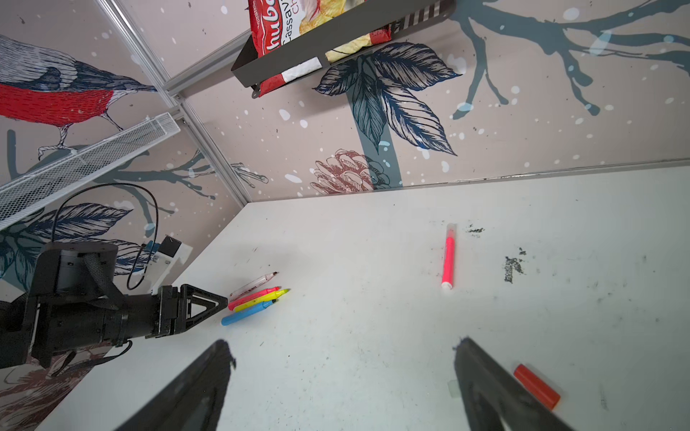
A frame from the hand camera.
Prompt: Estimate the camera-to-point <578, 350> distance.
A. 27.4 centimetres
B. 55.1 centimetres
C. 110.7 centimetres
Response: A

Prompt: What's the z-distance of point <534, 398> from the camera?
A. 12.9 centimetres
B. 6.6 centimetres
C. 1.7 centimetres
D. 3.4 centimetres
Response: B

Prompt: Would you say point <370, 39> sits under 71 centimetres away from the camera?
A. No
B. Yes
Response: B

